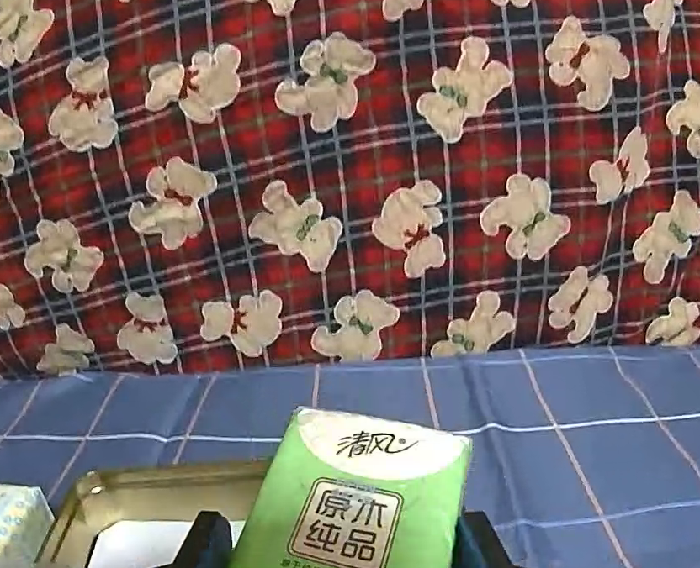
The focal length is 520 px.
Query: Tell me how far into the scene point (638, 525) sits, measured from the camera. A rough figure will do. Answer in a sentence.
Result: The estimated depth of point (638, 525) from the camera is 24 centimeters.
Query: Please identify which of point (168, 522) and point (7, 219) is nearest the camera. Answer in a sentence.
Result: Of point (168, 522) and point (7, 219), the shallower in depth is point (168, 522).
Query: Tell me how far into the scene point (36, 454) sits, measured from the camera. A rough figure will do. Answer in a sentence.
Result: As far as I can tell, point (36, 454) is 33 centimeters from the camera.
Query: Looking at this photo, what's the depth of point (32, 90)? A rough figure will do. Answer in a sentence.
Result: The scene depth at point (32, 90) is 33 centimeters.
